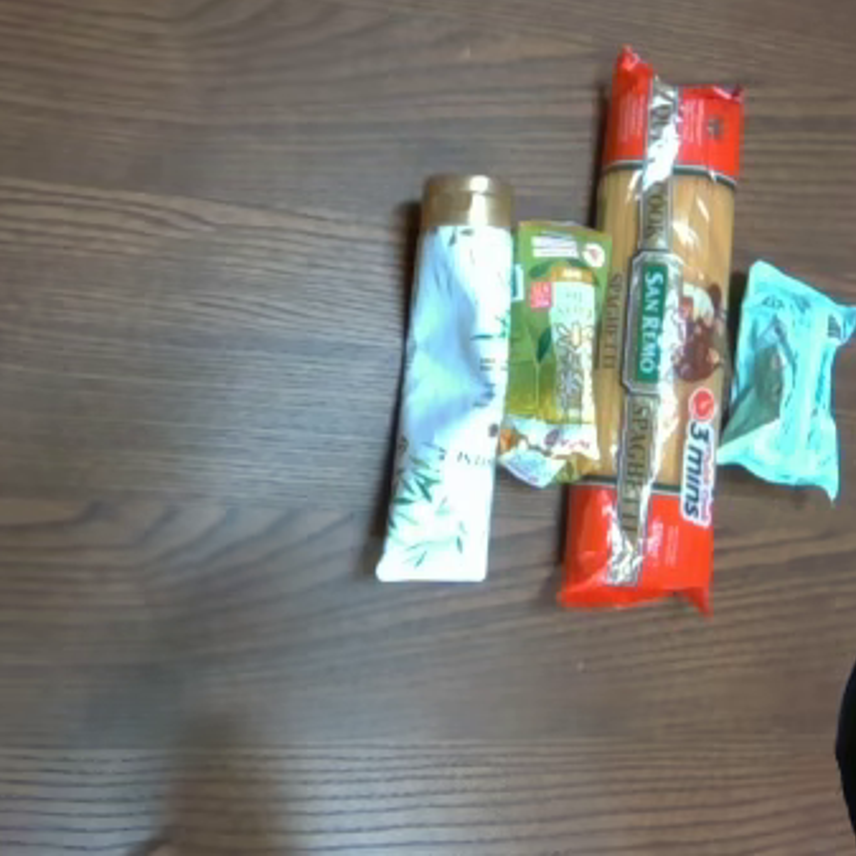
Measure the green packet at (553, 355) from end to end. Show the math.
Physical size ~ 13.9 cm
Edges: (545, 486), (561, 225)
Size in the image = sqrt((561 - 545)**2 + (486 - 225)**2) = 261 px
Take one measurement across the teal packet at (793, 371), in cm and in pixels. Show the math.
Physical size ~ 12.2 cm
Edges: (776, 482), (807, 286)
Size in the image = sqrt((807 - 776)**2 + (482 - 286)**2) = 198 px
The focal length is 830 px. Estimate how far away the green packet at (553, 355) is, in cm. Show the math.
Depth = focal length * physical size / size in the image = 830 * 13.9 / 261 = 44.2 cm
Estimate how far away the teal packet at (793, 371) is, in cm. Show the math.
Depth = focal length * physical size / size in the image = 830 * 12.2 / 198 = 51.1 cm
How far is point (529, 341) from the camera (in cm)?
43.2
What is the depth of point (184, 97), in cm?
44.4
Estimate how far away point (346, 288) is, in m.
0.455
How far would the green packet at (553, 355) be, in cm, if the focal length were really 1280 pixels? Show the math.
Depth = focal length * physical size / size in the image = 1280 * 13.9 / 261 = 68.2 cm
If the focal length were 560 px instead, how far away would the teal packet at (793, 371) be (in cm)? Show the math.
Depth = focal length * physical size / size in the image = 560 * 12.2 / 198 = 34.5 cm
